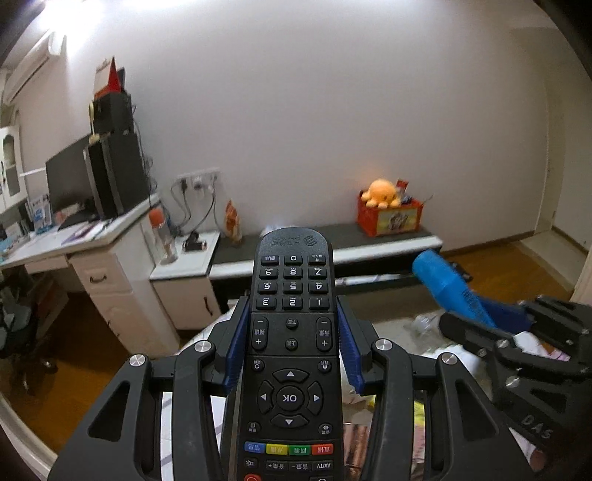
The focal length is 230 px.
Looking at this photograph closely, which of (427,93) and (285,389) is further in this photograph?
(427,93)

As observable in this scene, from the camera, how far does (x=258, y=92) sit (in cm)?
92.5

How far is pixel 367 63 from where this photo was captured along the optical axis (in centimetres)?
89.7

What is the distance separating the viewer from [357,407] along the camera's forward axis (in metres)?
0.172

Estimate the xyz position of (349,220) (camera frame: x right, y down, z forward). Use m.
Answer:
(0.309, -0.118, 1.301)

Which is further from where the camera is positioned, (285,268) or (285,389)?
(285,268)

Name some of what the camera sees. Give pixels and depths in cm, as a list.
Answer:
- black remote control (292, 332): 9.7 cm

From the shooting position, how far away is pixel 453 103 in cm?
102.0

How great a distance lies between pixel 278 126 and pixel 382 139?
0.571 metres

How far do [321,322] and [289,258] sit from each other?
0.126 ft

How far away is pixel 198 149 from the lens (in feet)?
3.317

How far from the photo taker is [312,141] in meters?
1.077

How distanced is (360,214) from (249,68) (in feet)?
3.180

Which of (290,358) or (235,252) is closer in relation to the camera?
(290,358)

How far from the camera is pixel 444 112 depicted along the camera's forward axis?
104.9 centimetres

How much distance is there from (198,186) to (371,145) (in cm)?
94.7

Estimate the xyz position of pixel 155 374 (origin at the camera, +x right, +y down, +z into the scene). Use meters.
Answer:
(-0.049, 0.047, 0.059)

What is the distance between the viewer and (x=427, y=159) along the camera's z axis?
1.186 m
